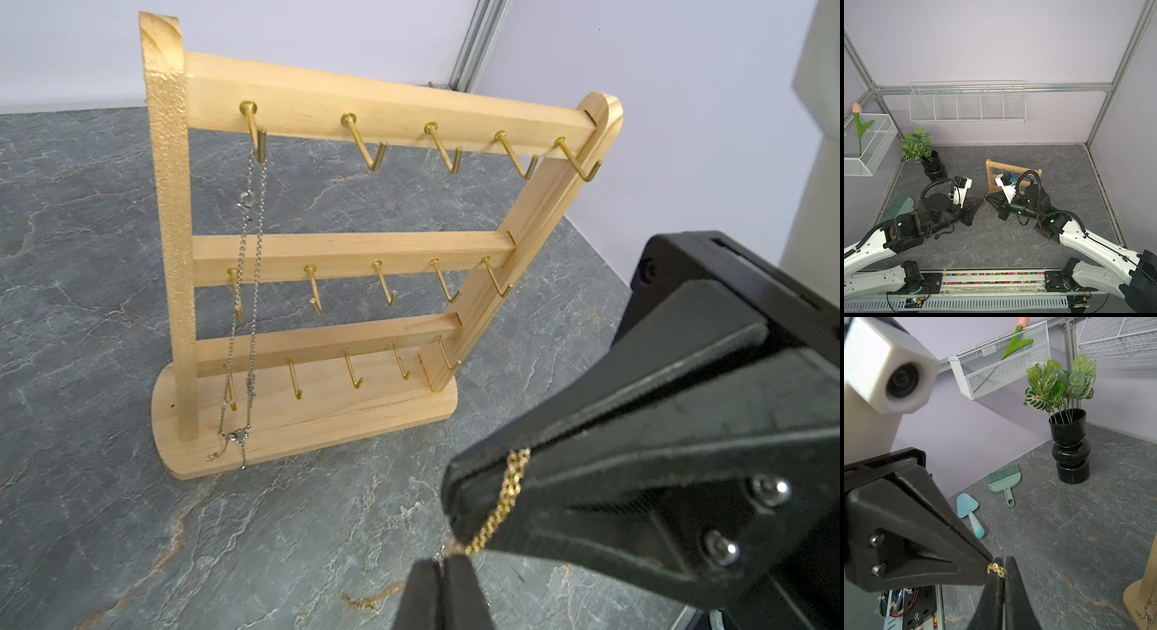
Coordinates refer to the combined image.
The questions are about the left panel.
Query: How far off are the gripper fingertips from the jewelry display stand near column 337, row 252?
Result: The gap between the jaw tips and the jewelry display stand near column 337, row 252 is about 201 millimetres.
